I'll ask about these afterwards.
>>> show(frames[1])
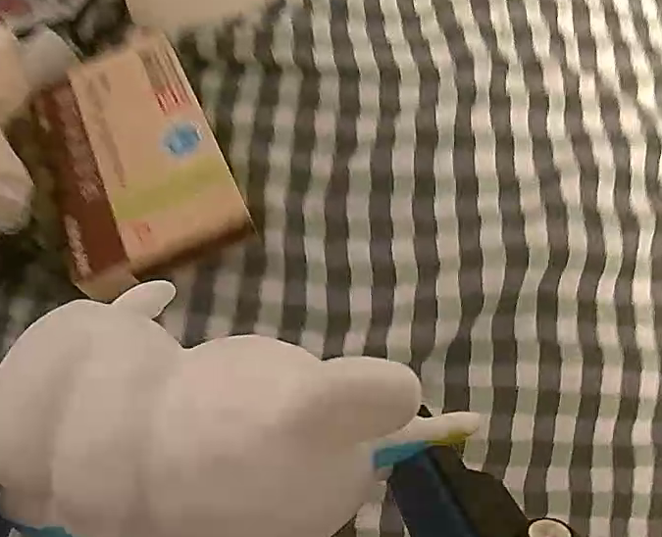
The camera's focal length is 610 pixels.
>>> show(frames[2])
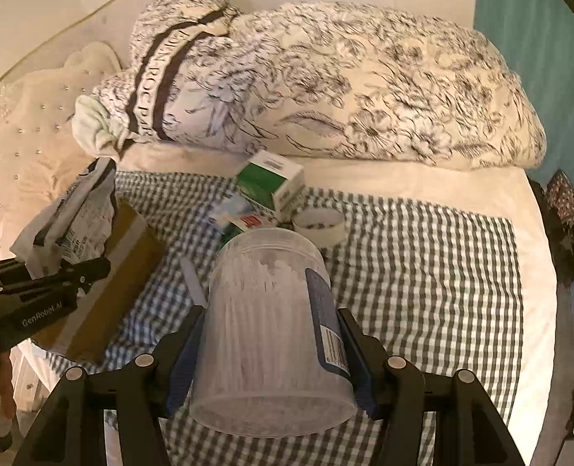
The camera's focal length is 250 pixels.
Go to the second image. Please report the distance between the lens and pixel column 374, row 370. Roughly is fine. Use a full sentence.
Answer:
The distance between the lens and pixel column 374, row 370 is 3 inches.
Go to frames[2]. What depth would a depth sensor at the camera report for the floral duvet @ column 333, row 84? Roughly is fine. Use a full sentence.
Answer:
The z-distance from the camera to the floral duvet @ column 333, row 84 is 17 inches.
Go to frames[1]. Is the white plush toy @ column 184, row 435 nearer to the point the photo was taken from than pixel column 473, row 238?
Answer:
yes
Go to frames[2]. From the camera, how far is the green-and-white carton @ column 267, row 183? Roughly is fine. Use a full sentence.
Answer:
Seen from the camera, the green-and-white carton @ column 267, row 183 lies at a depth of 15 inches.
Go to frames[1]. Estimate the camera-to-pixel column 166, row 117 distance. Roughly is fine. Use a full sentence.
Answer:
The distance between the lens and pixel column 166, row 117 is 9 inches.
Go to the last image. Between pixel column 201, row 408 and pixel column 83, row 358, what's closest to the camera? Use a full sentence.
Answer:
Checking pixel column 201, row 408 against pixel column 83, row 358, the one with less depth is pixel column 201, row 408.
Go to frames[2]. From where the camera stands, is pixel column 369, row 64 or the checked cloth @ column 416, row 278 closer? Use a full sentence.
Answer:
Between pixel column 369, row 64 and the checked cloth @ column 416, row 278, the one closer to the camera is the checked cloth @ column 416, row 278.
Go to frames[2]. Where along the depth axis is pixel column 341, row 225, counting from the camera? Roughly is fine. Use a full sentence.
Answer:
Pixel column 341, row 225 lies at roughly 16 inches from the camera.
